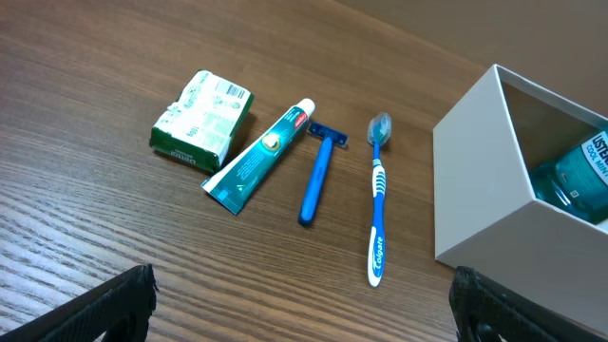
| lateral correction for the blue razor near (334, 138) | right |
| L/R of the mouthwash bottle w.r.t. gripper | right |
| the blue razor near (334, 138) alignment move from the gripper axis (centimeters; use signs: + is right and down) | [3.0, 3.4] |
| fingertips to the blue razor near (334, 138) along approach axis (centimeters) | 22.3 |
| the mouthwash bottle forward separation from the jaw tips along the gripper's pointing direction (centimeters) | 21.6 |
